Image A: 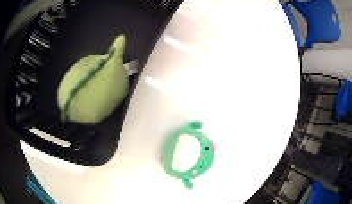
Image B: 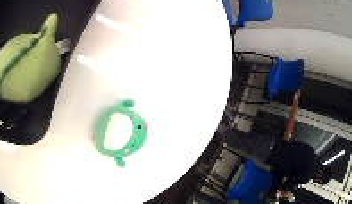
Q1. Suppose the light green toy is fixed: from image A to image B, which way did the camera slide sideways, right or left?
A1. Right.

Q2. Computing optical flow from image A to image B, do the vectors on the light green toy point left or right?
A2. Left.

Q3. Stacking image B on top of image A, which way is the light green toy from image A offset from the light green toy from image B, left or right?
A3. Right.

